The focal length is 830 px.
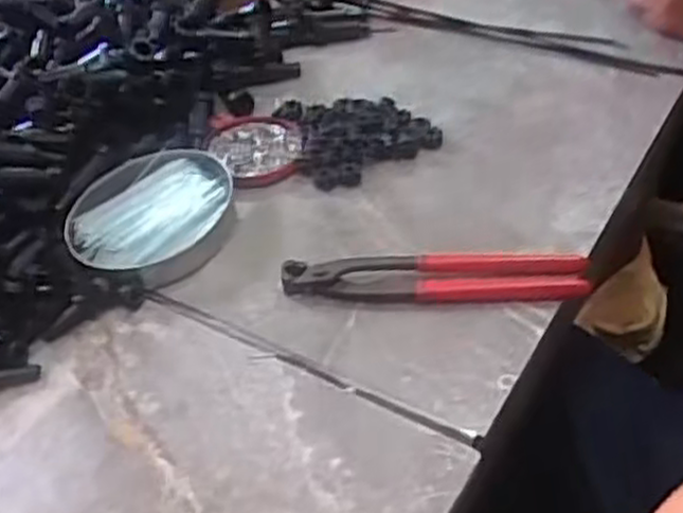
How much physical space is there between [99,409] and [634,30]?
1.914ft

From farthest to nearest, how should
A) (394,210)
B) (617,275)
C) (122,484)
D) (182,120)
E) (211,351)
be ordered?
(617,275) → (182,120) → (394,210) → (211,351) → (122,484)

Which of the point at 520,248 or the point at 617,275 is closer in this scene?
the point at 520,248

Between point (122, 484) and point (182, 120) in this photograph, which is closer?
point (122, 484)

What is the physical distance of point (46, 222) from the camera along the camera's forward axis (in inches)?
23.75

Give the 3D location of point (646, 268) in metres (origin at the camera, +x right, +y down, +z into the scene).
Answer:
(0.295, 0.012, 0.808)

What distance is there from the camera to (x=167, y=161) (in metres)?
0.653

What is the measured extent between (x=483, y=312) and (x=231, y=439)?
0.594ft

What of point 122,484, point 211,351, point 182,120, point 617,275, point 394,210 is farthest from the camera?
point 617,275

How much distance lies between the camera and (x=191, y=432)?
19.40 inches

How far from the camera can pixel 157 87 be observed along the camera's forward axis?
69.7 cm

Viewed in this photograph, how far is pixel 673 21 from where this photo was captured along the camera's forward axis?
2.415 feet

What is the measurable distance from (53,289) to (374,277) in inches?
8.54

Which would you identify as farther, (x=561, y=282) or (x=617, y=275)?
(x=617, y=275)

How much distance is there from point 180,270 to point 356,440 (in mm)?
184

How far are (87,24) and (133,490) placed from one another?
0.480m

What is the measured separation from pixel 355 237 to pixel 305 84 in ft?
0.635

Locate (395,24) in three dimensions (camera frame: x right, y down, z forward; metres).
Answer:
(0.053, -0.227, 0.815)

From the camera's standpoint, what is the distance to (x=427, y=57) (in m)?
0.761

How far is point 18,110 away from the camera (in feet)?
2.064

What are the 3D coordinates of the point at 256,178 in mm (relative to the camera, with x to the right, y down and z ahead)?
(-67, -61, 655)

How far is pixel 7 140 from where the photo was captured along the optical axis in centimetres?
62.0

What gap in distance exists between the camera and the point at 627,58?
2.442 feet
